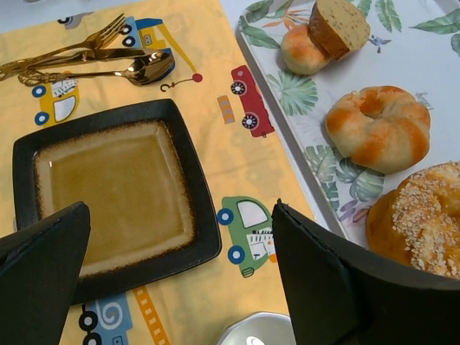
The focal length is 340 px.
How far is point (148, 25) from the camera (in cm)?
47.2
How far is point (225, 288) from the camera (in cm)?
34.5
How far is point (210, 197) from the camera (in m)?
0.355
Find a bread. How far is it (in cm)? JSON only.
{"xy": [377, 125], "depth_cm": 35.8}
